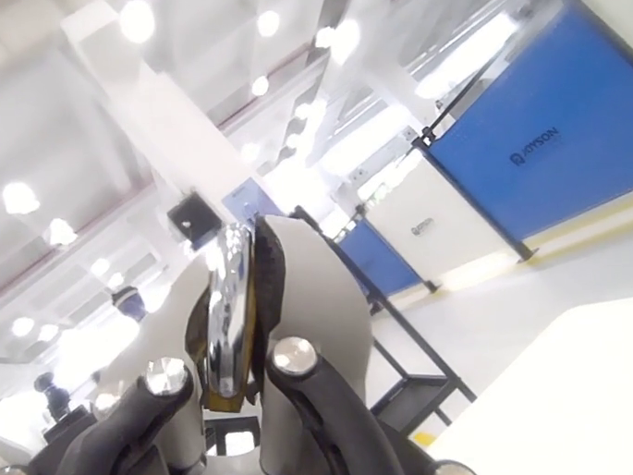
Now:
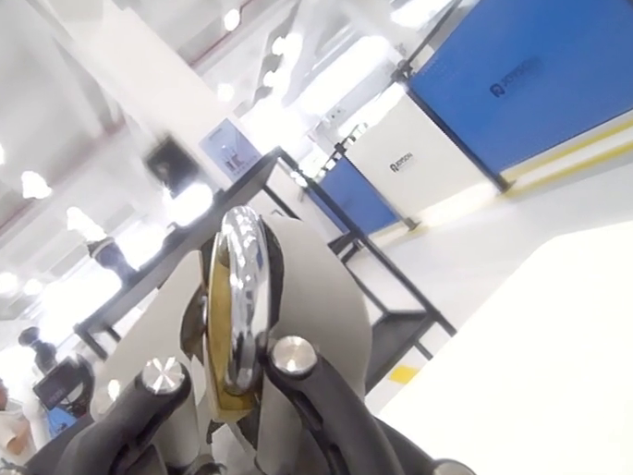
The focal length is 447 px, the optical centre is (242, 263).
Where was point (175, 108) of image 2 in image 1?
[201, 166]
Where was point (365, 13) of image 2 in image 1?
[387, 84]
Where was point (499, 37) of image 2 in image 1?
[517, 108]
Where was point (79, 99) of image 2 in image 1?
[111, 153]
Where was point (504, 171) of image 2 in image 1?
[526, 239]
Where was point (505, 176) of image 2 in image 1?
[527, 244]
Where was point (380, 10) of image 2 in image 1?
[401, 82]
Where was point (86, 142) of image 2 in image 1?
[113, 195]
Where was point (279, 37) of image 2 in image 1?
[304, 103]
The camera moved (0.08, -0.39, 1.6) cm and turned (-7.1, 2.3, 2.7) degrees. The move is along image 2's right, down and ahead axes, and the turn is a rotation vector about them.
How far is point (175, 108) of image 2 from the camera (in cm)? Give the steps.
In image 1: (201, 166)
Lens distortion: small
Corrected for the turn = (201, 166) rotated by (7.1, -2.3, -2.7) degrees = (175, 108)
Parallax in x = 175 − 175 = 0 px, too small to triangulate
Depth by eye ≈ 241.0 cm
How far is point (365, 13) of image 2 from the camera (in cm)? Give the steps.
In image 1: (387, 84)
Lens distortion: small
Corrected for the turn = (387, 84) rotated by (7.1, -2.3, -2.7) degrees = (365, 12)
Parallax in y = 12 − 13 = -1 px, too small to triangulate
Depth by eye ≈ 447.8 cm
